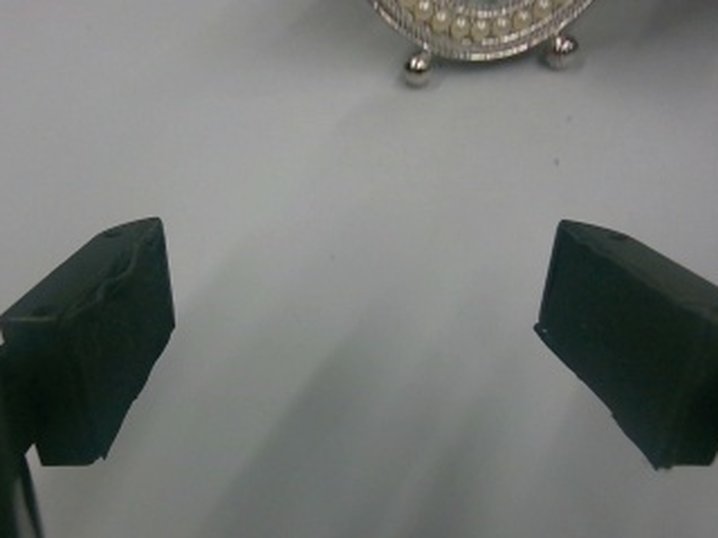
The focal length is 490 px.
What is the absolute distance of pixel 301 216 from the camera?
0.541 feet

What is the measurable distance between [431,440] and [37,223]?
15.4 centimetres

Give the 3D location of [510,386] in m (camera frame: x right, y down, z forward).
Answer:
(0.039, 0.031, 0.129)

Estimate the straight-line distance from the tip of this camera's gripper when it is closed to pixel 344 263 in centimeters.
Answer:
4.6

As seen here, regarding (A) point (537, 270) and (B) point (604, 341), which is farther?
(A) point (537, 270)

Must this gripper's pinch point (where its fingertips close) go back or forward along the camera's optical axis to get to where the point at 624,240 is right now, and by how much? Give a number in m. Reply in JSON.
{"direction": "back", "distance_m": 0.018}

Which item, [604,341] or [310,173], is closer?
[604,341]

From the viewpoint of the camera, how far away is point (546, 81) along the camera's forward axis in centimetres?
19.9

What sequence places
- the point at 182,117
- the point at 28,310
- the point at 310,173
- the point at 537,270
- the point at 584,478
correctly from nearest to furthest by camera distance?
the point at 28,310 → the point at 584,478 → the point at 537,270 → the point at 310,173 → the point at 182,117

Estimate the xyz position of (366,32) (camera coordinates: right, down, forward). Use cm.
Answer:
(0.3, -11.0, 22.6)

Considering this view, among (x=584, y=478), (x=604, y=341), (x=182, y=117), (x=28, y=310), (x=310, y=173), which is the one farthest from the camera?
(x=182, y=117)

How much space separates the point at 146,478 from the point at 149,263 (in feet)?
0.221

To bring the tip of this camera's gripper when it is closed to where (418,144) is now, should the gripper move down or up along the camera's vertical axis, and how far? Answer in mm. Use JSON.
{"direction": "up", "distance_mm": 41}

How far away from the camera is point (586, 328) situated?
0.089m

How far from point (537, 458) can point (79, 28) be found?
282mm

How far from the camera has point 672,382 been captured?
2.91 inches

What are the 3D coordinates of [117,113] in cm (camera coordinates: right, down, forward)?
(-10.3, -6.7, 20.1)

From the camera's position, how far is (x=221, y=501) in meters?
0.116

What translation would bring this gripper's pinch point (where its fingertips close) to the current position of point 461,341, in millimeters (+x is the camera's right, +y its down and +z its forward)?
(31, 25, 29)

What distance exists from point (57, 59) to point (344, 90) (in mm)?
146

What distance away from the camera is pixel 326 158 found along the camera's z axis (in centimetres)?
18.0

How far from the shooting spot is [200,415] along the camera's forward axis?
128 millimetres

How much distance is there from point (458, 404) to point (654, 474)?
0.149 ft

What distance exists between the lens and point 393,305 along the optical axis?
0.473ft

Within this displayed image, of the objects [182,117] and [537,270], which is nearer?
[537,270]

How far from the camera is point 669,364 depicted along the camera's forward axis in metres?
0.074

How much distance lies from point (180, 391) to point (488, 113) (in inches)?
5.82
